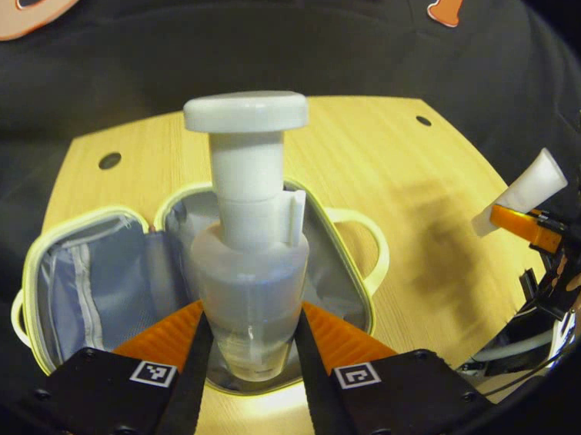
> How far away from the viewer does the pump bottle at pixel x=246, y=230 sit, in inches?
That's 3.2 inches.
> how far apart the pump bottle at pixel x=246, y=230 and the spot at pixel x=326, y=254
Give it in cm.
roughly 22.8 centimetres
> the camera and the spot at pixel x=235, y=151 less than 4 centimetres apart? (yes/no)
no
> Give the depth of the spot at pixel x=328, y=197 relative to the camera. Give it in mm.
The camera is 446 millimetres from the spot at pixel x=328, y=197.
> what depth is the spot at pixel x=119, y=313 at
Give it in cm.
About 24.3 centimetres.
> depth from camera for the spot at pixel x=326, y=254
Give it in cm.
Approximately 29.7 centimetres.
